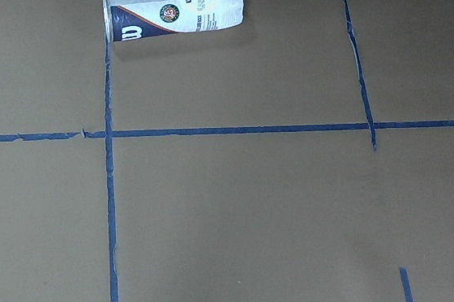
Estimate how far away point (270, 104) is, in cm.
87.1
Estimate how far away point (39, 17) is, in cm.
91.2
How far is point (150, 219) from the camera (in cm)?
78.4
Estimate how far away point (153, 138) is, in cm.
83.0
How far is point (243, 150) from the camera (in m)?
0.835
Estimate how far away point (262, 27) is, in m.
0.921
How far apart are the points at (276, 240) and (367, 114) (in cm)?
24.9
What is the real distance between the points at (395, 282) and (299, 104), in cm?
27.8
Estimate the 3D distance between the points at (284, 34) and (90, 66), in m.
0.322
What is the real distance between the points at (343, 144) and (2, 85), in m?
0.525
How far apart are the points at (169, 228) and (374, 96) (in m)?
0.385
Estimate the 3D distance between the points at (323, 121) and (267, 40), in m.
0.156
